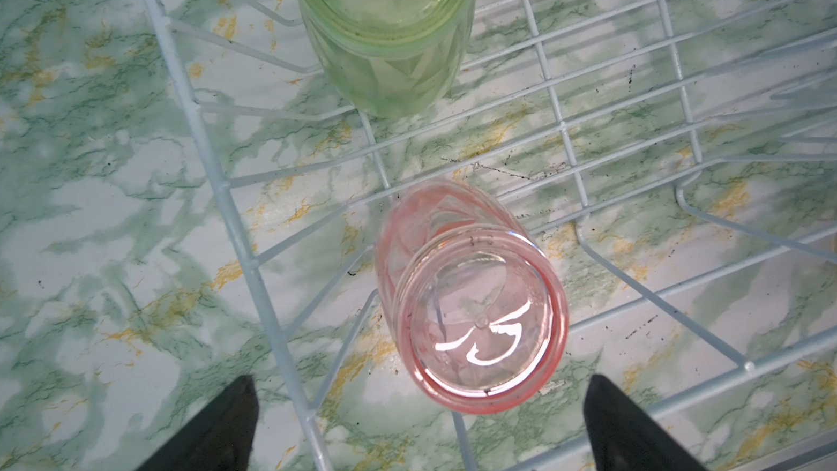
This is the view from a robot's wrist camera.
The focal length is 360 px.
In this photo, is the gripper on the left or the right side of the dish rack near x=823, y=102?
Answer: Left.
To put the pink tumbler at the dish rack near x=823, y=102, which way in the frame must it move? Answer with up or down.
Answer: Up.
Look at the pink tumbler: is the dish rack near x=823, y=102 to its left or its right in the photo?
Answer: Right.
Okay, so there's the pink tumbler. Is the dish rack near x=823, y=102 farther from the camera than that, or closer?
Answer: Farther.
